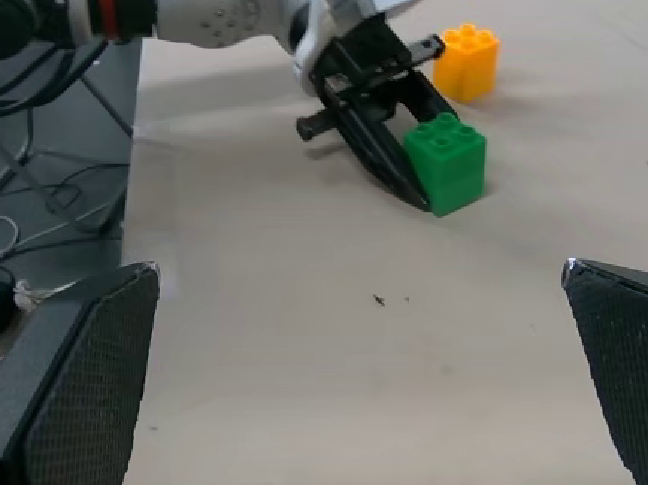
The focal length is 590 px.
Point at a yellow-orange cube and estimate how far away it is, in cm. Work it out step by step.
Position in the image: (465, 60)
Edges: (460, 103), (471, 23)
Apparent size = √((471 − 460)² + (103 − 23)²) = 81 px
Physical size ≈ 5.3 cm
Distance from the camera = focal length × physical size ÷ apparent size = 590 × 5.3 ÷ 81 = 38.6 cm
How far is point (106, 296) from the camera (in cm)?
7.9
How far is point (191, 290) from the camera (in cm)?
27.7
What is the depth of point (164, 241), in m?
0.306
